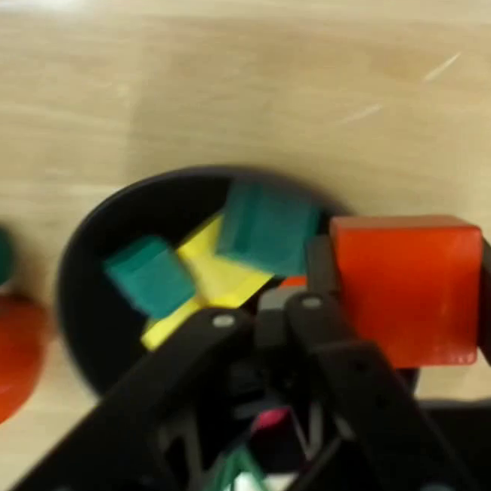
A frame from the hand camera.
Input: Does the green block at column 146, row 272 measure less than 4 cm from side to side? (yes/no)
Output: Yes.
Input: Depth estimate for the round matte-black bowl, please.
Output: 26.4 cm.
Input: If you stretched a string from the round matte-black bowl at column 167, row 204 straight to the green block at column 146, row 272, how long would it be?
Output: 3.6 cm.
